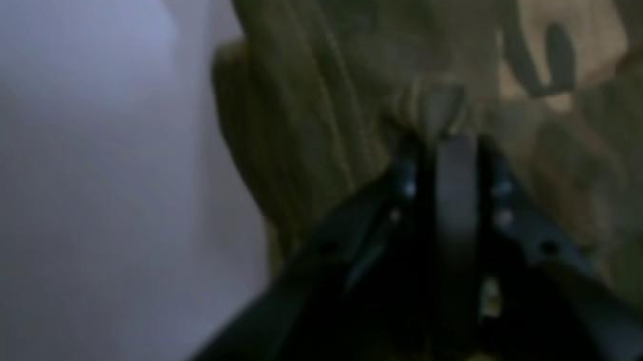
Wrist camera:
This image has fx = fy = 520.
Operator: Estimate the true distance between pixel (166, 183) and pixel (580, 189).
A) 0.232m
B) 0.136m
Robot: B
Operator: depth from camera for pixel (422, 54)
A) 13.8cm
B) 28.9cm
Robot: A
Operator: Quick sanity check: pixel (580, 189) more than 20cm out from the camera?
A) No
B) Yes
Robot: A
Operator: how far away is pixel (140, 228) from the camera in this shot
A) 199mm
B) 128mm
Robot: A
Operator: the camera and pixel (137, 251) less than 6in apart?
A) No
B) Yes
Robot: A
